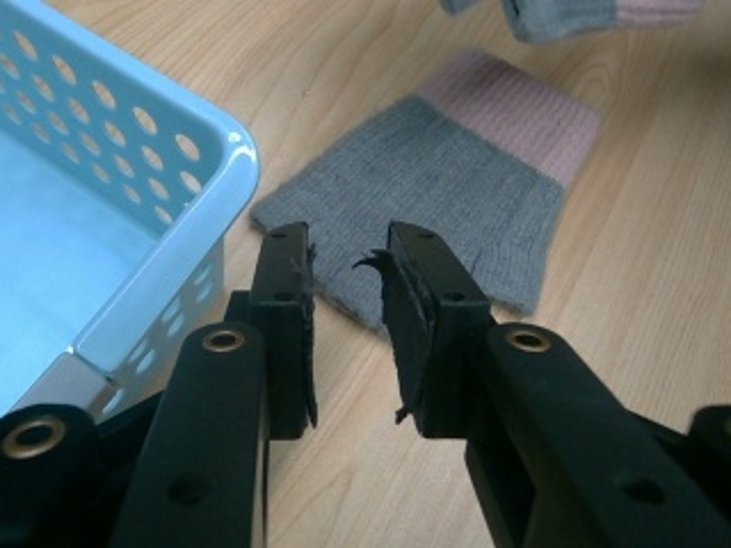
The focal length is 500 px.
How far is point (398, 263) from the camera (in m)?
0.102
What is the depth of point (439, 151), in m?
0.220
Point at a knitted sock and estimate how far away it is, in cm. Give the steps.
Location: (458, 165)
Endpoints: (383, 112), (533, 308)
Span in the image = sqrt((533 - 383)^2 + (308 - 112)^2) = 247 px
Real span: about 10.8 cm
Distance = focal length * real span / span in the image = 500 * 10.8 / 247 = 21.9 cm
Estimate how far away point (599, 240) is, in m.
0.225
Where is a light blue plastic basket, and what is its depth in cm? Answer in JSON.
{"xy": [7, 268], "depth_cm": 18.4}
